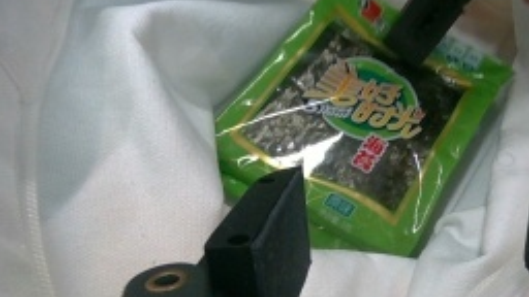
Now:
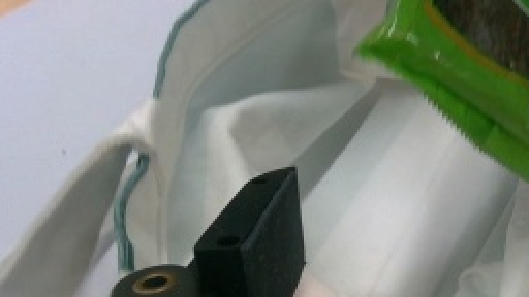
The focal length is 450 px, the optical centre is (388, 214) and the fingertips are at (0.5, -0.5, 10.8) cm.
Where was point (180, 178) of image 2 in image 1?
[63, 90]
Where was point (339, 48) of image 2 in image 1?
out of view
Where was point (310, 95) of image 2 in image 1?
[252, 10]
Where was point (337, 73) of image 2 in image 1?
out of view
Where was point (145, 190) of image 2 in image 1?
out of view
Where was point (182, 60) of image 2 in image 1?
out of view
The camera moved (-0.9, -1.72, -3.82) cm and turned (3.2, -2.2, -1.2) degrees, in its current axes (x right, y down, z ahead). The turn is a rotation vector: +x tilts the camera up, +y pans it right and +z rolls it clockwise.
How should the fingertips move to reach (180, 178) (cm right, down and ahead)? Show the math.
In image 1: (63, 90)
Lens distortion: small
Without the rotation = (63, 90) rotated by (-3.2, 2.2, 1.2) degrees = (95, 113)
Shift in x = 95 - 180 = -85 px
Pixels from centre = 95 - 388 = -293 px
Depth = (focal length * move right - pixels from centre * move ahead) / shift = (450 * (-0.9) - (-293) * (-3.82)) / (-85) = (-405 - 1119.26) / (-85) = -1524.26 / (-85) = 17.9 cm
Right of the camera = (x - centre x) * depth / focal length = (180 - 388) * 17.9 / 450 = -8.3 cm
Down from the camera = (y - centre y) * depth / focal length = (178 - 214) * 17.9 / 450 = -1.4 cm
From the fingertips = (right, down, depth) - fingertips = (-8.3, -1.4, 17.9) - (0.5, -0.5, 10.8) = (-8.8, -0.9, 7.1) cm
Between the fingers? no
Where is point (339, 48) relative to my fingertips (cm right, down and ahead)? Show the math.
In image 1: out of view, so can't triangulate
Depth by eye ≈ 28.3 cm
Right of the camera = (x - centre x) * depth / focal length = (339 - 388) * 28.3 / 450 = -3.1 cm
Down from the camera = (y - centre y) * depth / focal length = (48 - 214) * 28.3 / 450 = -10.4 cm
From the fingertips = (right, down, depth) - fingertips = (-3.1, -10.4, 28.3) - (0.5, -0.5, 10.8) = (-3.6, -9.9, 17.5) cm
Between the fingers? no
